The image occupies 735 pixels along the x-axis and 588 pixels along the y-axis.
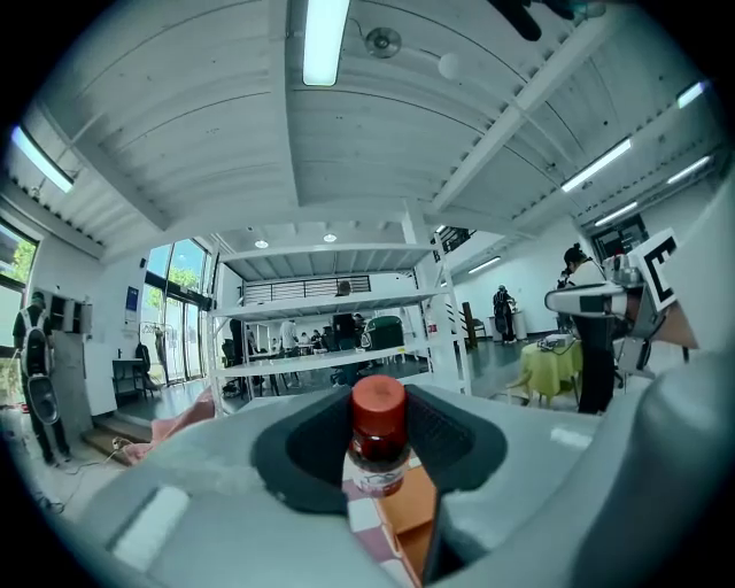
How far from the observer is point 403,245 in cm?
143.2

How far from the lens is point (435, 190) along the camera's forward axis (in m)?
2.04

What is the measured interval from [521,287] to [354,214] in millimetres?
4474

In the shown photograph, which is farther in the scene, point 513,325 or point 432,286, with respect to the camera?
point 513,325

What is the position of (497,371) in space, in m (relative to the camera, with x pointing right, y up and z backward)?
(1.913, -1.108, -2.196)

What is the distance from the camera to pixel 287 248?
1.20m

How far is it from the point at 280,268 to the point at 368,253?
80.0cm

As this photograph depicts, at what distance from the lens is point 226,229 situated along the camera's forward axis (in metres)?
1.64

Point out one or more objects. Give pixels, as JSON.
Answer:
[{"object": "bottle", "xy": [377, 442]}]

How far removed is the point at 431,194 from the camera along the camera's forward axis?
213.1cm

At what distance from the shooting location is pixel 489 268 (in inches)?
178.47

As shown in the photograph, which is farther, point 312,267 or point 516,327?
point 516,327

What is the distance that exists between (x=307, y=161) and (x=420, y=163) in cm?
121.4

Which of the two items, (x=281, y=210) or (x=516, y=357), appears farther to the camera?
(x=516, y=357)

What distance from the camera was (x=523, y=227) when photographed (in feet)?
8.88

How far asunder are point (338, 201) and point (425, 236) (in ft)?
3.83

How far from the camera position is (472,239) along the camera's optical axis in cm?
383.3

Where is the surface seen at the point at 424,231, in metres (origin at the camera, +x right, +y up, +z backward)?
(0.658, 0.860, -2.065)
